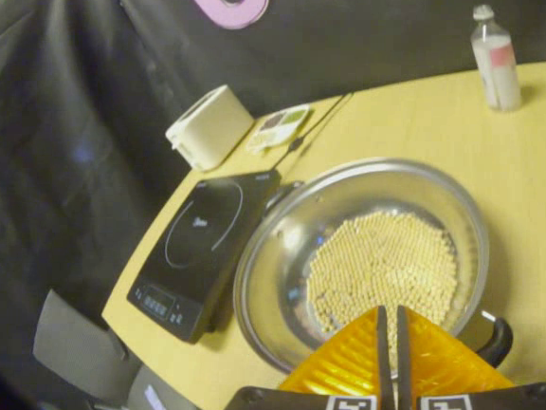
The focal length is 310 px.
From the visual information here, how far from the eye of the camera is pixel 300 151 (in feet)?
2.047

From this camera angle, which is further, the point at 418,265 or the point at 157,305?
the point at 157,305

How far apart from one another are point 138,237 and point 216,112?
0.558 meters

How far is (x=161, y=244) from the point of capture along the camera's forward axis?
0.544 metres

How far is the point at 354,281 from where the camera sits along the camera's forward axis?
0.349 m

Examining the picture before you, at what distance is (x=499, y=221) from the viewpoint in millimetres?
279

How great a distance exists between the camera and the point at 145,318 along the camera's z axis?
54.8 centimetres

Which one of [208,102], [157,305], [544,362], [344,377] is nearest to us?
[344,377]

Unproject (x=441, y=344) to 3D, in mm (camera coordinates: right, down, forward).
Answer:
(59, 64, 94)

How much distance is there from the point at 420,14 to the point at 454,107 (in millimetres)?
234

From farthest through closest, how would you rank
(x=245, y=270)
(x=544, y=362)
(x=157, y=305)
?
(x=157, y=305)
(x=245, y=270)
(x=544, y=362)

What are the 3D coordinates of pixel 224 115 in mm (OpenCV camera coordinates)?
(-149, -270, 811)

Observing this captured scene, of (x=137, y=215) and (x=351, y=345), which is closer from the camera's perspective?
(x=351, y=345)

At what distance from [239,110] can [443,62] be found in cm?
56.5

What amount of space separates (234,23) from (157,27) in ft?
1.057

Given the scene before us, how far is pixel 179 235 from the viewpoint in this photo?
529 mm

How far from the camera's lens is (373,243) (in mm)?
367

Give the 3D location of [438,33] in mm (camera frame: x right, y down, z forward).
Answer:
(298, -397, 454)

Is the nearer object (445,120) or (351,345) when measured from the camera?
(351,345)

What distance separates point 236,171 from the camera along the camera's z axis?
722mm

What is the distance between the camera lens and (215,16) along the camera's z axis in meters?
0.662

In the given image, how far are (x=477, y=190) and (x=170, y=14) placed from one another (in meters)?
0.955

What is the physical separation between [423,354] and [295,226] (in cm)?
30.7
